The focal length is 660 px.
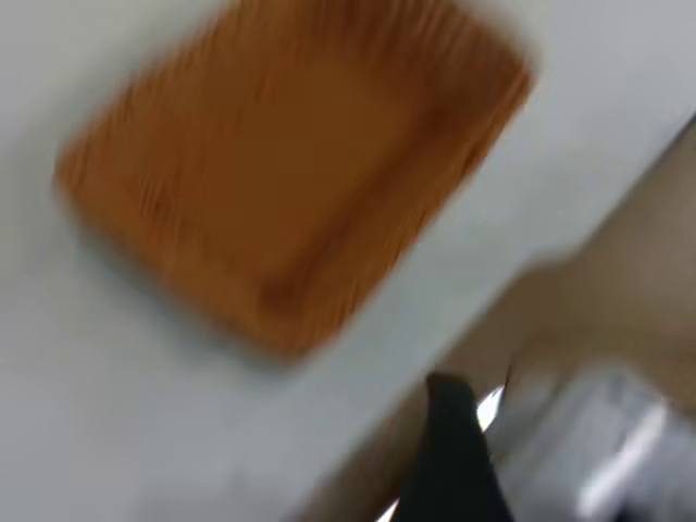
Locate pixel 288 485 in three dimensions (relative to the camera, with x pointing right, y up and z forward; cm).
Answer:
(-4.9, -16.1, 49.6)

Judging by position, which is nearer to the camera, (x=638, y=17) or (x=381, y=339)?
(x=381, y=339)

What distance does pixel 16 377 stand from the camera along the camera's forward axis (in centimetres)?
47.8

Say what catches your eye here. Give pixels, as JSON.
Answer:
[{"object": "brown basket", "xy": [294, 163]}]

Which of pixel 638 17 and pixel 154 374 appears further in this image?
pixel 638 17

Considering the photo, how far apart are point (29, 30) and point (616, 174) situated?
542 millimetres

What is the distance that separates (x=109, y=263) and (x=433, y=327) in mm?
265

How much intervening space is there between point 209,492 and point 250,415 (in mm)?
60

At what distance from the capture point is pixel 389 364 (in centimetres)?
54.2

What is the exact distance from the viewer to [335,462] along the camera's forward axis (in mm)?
509

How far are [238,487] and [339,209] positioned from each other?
9.00 inches

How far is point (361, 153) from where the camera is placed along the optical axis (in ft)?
1.872

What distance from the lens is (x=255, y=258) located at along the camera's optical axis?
51.7 cm

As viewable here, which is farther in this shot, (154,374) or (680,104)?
(680,104)

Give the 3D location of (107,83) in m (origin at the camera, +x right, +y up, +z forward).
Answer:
(-0.207, 0.155, 0.561)

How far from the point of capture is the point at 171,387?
19.71 inches

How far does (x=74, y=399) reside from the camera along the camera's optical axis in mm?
482

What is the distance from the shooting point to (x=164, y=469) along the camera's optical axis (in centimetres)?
48.1
